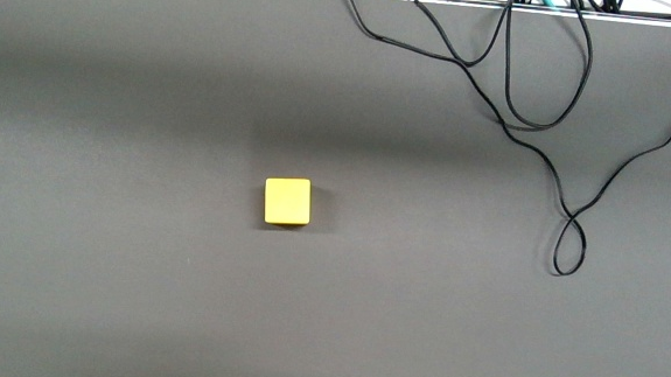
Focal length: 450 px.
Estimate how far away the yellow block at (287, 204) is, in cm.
52.0
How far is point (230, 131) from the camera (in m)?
0.55
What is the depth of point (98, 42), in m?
0.55
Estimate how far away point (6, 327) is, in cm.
56.4
